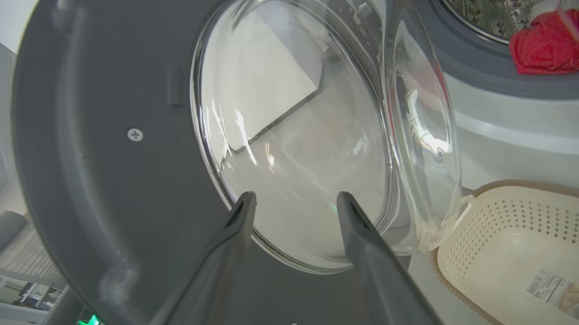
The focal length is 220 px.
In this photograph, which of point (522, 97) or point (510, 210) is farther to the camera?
point (510, 210)

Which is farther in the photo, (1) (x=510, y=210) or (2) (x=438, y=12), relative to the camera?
(1) (x=510, y=210)

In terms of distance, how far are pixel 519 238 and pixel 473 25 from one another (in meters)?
0.395

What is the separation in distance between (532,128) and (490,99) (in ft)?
0.220

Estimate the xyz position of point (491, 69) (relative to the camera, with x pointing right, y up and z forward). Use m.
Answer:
(0.292, 0.132, 0.302)

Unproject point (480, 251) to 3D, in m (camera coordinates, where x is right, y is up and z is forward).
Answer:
(0.353, -0.166, 0.390)

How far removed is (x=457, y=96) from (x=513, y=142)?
0.106m

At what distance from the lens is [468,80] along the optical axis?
0.311 m

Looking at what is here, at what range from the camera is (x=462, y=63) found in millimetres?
304

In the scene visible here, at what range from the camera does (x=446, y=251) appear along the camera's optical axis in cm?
36.8

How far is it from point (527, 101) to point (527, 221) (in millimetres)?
239

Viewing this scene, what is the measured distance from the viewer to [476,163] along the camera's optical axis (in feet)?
1.348

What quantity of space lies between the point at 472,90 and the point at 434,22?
11.4 cm

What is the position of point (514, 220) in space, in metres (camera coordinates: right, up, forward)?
(0.409, -0.106, 0.378)

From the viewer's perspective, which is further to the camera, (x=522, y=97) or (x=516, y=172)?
(x=516, y=172)

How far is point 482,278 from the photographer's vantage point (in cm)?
39.5

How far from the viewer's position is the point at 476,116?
1.127 feet

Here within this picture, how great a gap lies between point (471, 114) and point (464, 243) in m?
0.225

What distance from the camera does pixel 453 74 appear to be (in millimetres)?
321

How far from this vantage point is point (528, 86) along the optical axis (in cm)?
27.4

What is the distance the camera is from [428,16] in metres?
0.293
